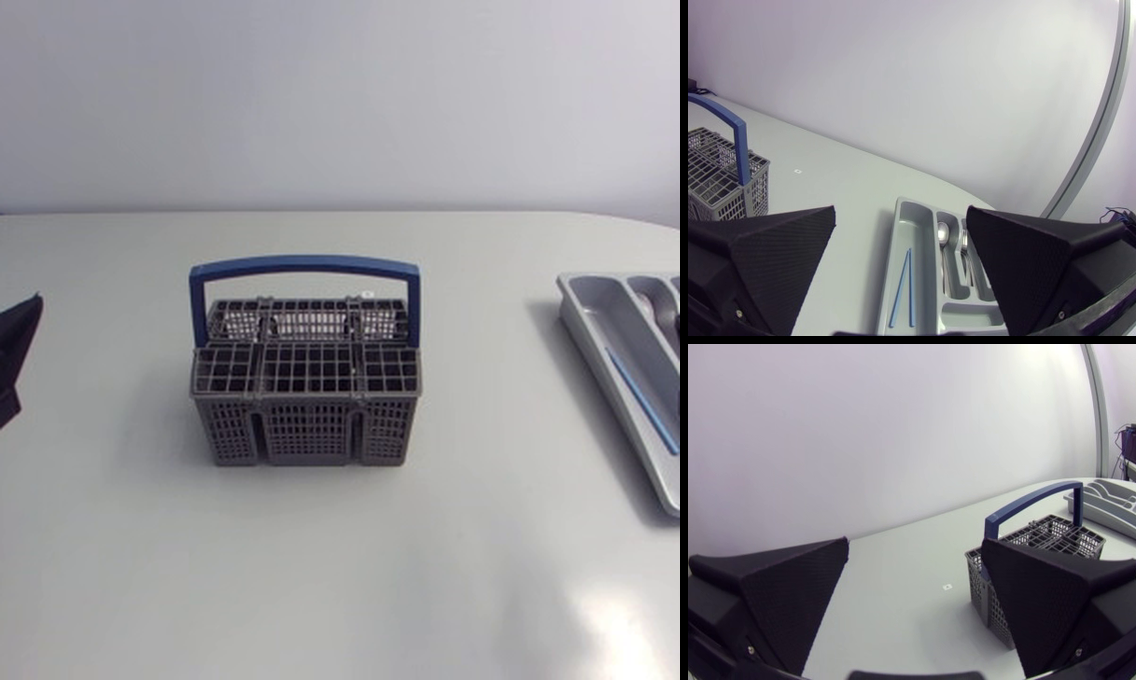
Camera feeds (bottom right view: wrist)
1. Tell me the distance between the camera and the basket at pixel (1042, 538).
about 317 mm
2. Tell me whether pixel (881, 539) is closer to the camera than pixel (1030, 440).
yep
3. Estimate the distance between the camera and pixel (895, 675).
about 260 mm
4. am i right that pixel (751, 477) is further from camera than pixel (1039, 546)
yep
